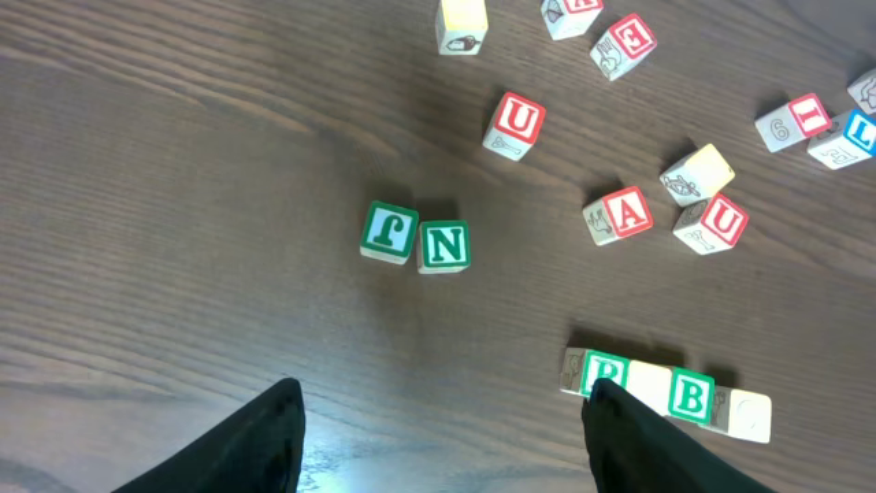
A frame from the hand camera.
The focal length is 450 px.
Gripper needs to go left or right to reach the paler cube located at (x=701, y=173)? Right, no doubt.
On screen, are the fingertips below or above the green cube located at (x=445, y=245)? In the picture, the fingertips are below the green cube located at (x=445, y=245).
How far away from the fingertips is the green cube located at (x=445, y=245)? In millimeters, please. Looks like 180 mm.
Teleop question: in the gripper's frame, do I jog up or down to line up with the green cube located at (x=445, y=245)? The gripper should go down.
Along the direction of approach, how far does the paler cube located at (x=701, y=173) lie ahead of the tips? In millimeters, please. 232 mm.
